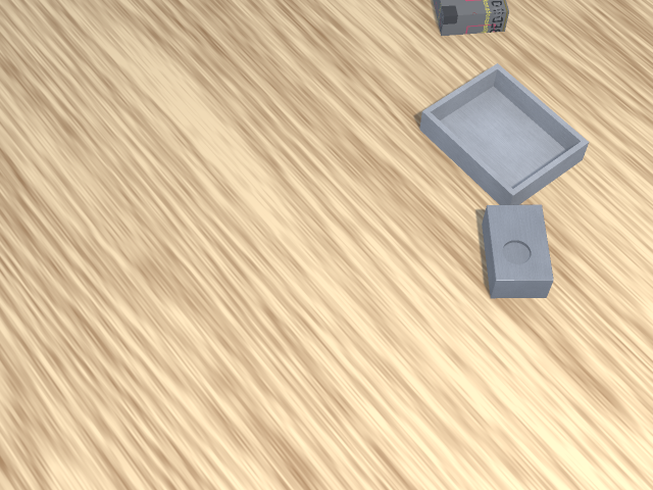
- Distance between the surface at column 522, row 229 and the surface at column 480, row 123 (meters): 0.169 m
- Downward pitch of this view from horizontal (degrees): 58 deg
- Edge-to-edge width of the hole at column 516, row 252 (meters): 0.029 m
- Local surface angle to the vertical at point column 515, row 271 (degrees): 90 deg
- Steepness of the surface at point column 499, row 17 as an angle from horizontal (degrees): 89 deg
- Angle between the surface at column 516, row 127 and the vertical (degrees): 90 deg
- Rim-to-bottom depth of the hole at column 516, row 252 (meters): 0.004 m
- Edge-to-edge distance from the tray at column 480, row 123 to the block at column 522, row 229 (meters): 0.014 m
